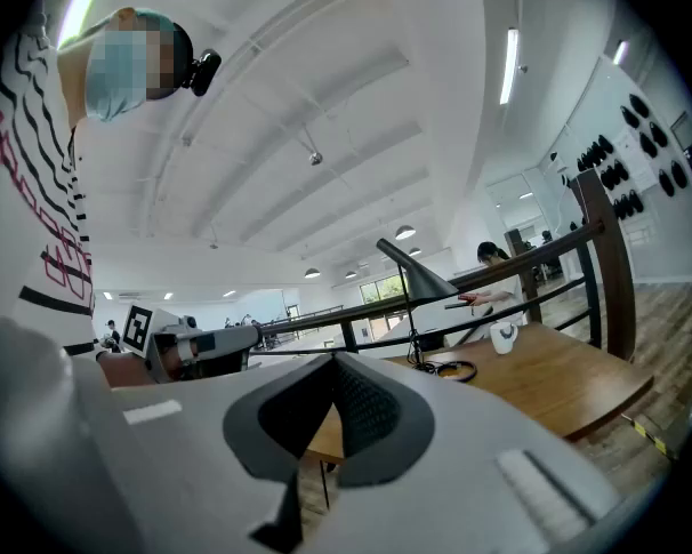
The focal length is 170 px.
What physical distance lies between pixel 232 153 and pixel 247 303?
17.846 ft

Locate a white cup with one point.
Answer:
(503, 338)

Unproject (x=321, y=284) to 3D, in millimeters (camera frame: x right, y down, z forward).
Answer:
(-937, 308, 6539)

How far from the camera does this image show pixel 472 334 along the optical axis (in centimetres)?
188.3

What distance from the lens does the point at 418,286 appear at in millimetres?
558

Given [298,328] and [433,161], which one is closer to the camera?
[298,328]

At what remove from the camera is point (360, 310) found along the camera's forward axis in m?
1.014

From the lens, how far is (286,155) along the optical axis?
249.6 cm

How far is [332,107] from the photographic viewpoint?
6.010 ft

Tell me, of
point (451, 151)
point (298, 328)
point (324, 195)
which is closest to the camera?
point (298, 328)

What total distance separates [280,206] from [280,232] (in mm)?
1139

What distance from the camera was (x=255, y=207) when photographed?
3.486 m

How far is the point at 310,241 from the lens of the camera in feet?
18.142

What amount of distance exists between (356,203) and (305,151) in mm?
2209

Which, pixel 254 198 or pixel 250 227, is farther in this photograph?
pixel 250 227

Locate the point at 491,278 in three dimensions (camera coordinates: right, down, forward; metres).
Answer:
(0.706, 0.012, 0.708)

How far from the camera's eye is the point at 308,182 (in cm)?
331.2

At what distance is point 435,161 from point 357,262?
439.8 cm
